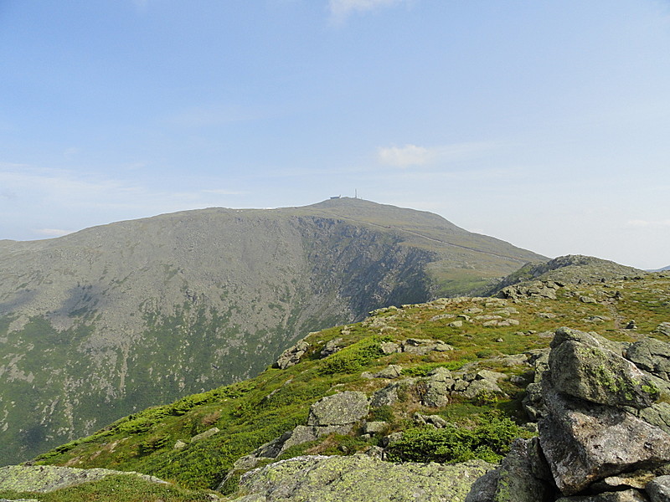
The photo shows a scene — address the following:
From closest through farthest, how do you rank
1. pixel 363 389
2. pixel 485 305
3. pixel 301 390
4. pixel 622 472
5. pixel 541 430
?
pixel 622 472 → pixel 541 430 → pixel 363 389 → pixel 301 390 → pixel 485 305

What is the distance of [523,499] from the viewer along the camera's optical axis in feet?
28.8

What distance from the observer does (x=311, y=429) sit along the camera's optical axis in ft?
76.1

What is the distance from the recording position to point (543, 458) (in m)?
9.59

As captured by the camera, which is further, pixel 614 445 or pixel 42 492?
pixel 42 492

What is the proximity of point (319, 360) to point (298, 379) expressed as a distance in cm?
1164

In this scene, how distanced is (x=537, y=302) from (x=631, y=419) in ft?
231

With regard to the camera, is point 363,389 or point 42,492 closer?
point 42,492

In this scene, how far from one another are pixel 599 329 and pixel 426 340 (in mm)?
25500

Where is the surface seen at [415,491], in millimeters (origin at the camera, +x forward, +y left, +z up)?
(12812, -3272, -9749)

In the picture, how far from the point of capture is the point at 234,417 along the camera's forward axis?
38594 millimetres

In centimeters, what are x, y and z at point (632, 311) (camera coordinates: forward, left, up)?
(5716, -5378, -1097)

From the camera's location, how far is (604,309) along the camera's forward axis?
197 feet

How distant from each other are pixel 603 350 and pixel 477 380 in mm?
18988

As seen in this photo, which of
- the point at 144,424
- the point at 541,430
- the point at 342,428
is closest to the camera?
the point at 541,430

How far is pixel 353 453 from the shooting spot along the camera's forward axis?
19.5m

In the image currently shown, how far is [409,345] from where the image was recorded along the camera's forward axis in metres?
45.1

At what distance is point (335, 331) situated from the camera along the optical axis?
72875 mm

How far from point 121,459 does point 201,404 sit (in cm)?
1575

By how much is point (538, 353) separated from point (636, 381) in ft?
88.8

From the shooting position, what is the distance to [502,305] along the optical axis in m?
67.9

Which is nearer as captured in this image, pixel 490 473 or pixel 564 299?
pixel 490 473

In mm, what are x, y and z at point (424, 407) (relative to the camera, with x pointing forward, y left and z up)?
(24359, -6866, -12024)
